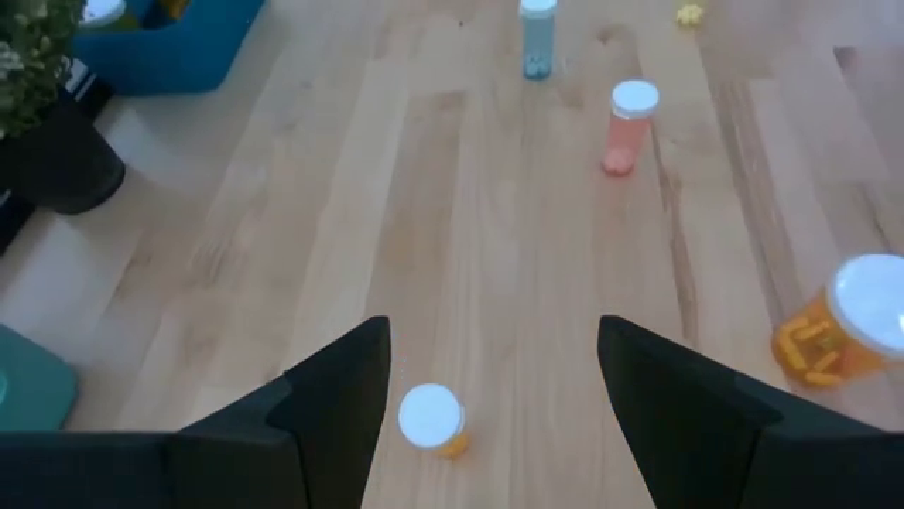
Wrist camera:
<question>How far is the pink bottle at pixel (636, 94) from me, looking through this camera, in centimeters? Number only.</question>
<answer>26.7</answer>
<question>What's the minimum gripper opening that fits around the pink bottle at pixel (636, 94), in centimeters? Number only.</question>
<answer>2.2</answer>
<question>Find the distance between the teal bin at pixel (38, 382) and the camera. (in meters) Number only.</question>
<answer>0.253</answer>
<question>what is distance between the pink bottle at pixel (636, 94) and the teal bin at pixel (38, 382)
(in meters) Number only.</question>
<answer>0.378</answer>
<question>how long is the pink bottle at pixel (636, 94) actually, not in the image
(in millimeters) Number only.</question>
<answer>64</answer>
